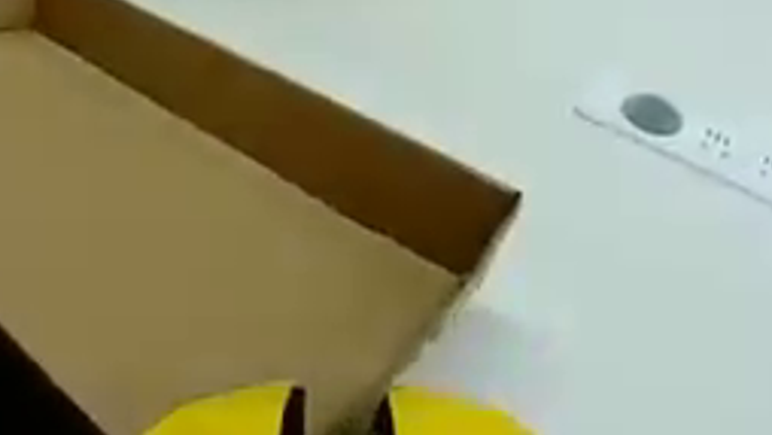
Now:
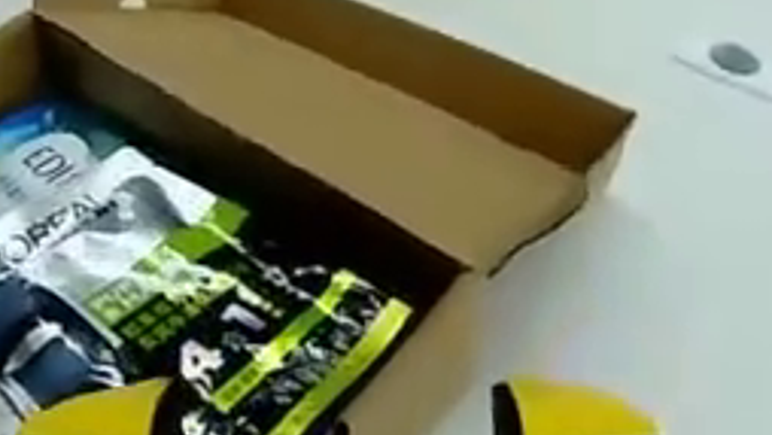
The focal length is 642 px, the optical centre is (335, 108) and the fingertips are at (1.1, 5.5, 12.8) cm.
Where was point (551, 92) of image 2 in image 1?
[422, 165]
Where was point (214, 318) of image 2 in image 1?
out of view
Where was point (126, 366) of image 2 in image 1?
out of view
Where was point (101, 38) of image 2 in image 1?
out of view
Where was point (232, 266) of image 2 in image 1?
out of view
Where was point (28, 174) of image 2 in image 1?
out of view
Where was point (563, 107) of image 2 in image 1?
[435, 186]
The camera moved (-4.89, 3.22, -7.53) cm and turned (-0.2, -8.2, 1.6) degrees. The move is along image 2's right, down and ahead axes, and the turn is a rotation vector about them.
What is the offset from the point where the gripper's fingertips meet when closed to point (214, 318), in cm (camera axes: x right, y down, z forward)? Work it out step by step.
In image 1: out of view, so can't triangulate
Estimated depth ≈ 20.5 cm
Right of the camera ≈ -4.0 cm
Down from the camera ≈ 7.1 cm
Offset = (right, down, depth) - fingertips = (-4.0, 7.1, 20.5) - (1.1, 5.5, 12.8) = (-5.1, 1.6, 7.7) cm
Is that point where the fingertips would close? no
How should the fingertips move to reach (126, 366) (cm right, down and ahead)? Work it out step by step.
In image 1: out of view, so can't triangulate
Estimated depth ≈ 18.6 cm
Right of the camera ≈ -6.7 cm
Down from the camera ≈ 8.3 cm
Offset = (right, down, depth) - fingertips = (-6.7, 8.3, 18.6) - (1.1, 5.5, 12.8) = (-7.8, 2.8, 5.8) cm
Is that point where the fingertips would close? no
